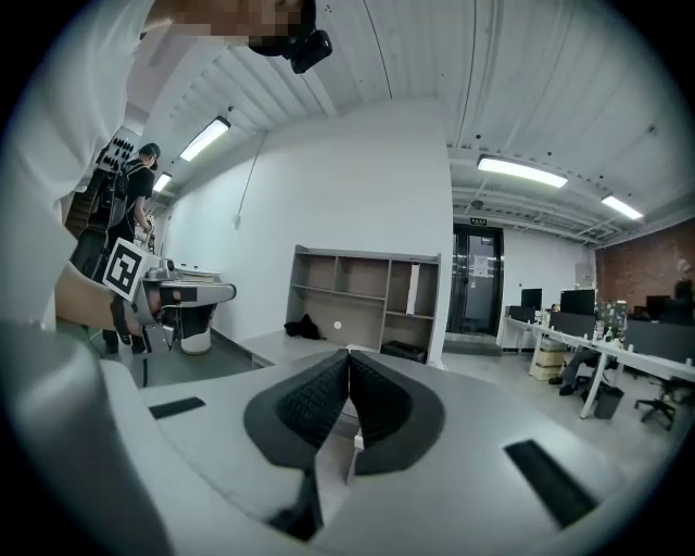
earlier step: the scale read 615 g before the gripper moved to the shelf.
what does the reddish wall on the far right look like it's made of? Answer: it looks like it's made of brick.
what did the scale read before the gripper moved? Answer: the scale read 615 g.
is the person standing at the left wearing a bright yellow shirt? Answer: no, the shirt is black
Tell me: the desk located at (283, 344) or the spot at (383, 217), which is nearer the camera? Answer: The desk located at (283, 344).
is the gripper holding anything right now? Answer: it doesn't seem to be holding anything, its two dark fingers are just meeting at the tips.
